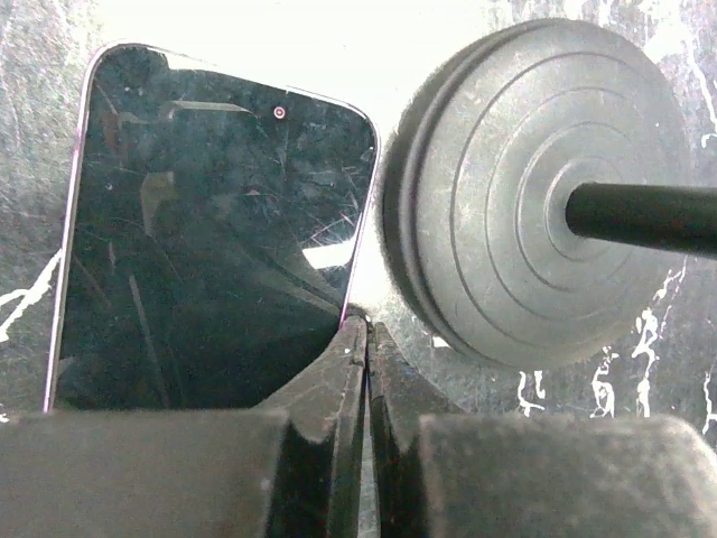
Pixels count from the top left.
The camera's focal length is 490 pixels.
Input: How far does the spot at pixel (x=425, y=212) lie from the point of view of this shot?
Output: Around 132 millimeters.
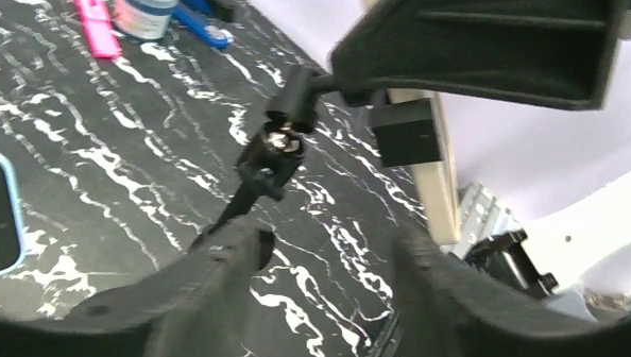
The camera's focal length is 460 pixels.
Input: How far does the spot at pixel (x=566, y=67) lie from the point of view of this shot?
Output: Around 125 millimeters.
